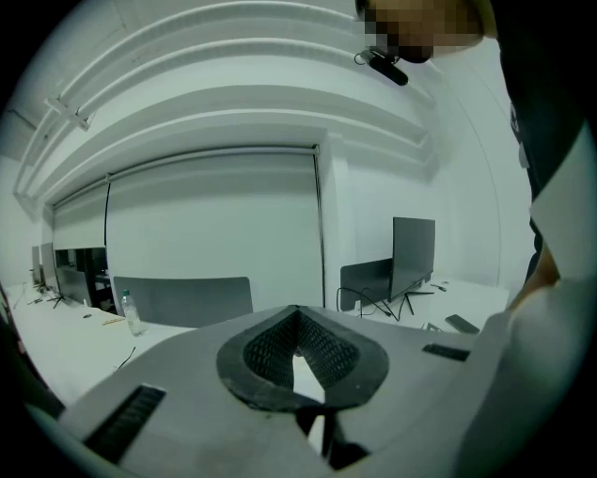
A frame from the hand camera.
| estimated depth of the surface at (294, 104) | 685 millimeters |
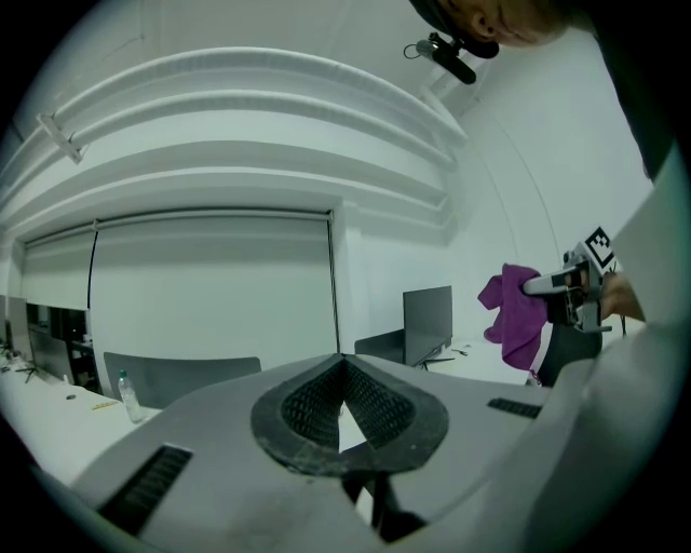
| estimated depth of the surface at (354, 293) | 833 millimeters |
